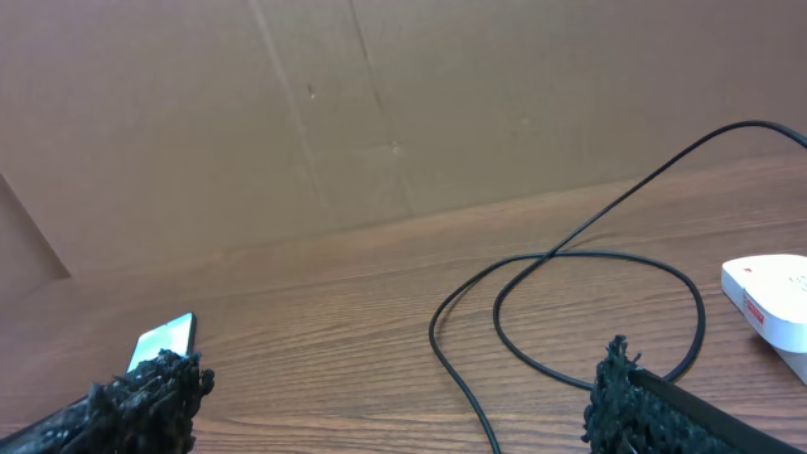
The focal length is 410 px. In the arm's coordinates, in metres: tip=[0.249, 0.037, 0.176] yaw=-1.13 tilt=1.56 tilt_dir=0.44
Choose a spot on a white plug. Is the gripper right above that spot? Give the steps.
White plug: at (763, 279)
Where the gripper would land: below the image
Gap right in the image ≈ 0.229 m
Gap up in the image ≈ 0.180 m
Image right, in the arm's axes = (cos(yaw), sin(yaw)) = (cos(-1.13), sin(-1.13)) = (0.427, -0.904)
Image up, in the arm's axes = (-sin(yaw), cos(yaw)) = (0.904, 0.427)
Move = gap right × image right + gap up × image up = 0.229 × (0.427, -0.904) + 0.180 × (0.904, 0.427) = (0.261, -0.130) m
Goal = tip + move = (0.249, 0.037) + (0.261, -0.130) = (0.510, -0.093) m
Length of the move = √(0.261² + (-0.130)²) = 0.292 m
Lined up (within 0.02 m)? 0.292 ≥ 0.02, so no
